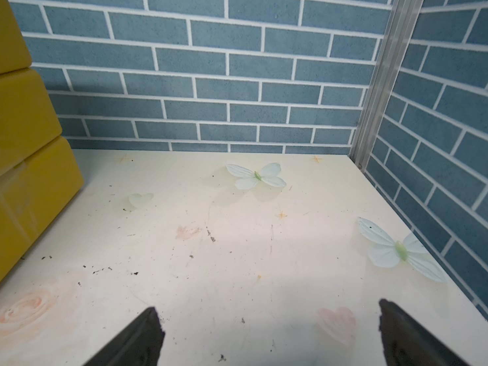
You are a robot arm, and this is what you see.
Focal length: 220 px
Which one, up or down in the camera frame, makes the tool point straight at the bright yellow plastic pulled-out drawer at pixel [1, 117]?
up
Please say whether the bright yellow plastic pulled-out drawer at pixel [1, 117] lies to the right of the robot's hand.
No
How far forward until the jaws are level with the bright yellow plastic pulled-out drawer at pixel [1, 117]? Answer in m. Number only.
0.151
